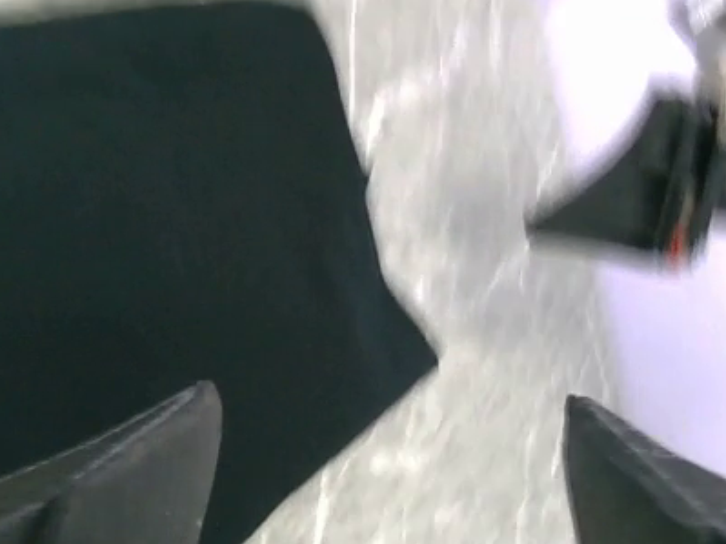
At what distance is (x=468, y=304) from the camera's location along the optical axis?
588mm

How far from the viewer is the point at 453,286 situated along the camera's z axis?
0.579 meters

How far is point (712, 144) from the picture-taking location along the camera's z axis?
398 mm

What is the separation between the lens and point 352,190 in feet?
1.562

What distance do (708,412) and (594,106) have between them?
0.385 m

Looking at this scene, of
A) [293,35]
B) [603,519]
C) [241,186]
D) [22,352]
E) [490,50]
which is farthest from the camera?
[490,50]

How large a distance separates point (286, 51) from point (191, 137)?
0.318ft

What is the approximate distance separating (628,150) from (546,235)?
0.234 ft

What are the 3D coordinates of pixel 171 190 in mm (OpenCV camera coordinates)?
(-97, -41, 376)

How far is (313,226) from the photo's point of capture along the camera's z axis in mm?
445

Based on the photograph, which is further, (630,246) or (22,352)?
(630,246)

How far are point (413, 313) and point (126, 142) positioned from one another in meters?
0.243

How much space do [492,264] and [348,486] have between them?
27.8cm

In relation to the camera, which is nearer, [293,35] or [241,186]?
[241,186]

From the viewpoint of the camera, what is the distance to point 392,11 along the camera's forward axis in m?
0.623

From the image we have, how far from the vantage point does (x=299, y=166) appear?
443 millimetres

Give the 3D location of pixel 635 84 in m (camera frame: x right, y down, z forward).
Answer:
(0.320, -0.219, 0.826)

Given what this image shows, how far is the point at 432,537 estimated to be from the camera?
47.2cm

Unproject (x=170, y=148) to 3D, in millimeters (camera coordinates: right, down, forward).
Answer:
(-99, -63, 381)

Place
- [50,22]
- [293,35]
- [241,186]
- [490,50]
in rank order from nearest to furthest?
1. [50,22]
2. [241,186]
3. [293,35]
4. [490,50]

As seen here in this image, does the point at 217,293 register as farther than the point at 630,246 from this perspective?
No

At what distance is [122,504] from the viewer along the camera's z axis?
0.102 m

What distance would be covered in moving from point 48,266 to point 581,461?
26.1cm
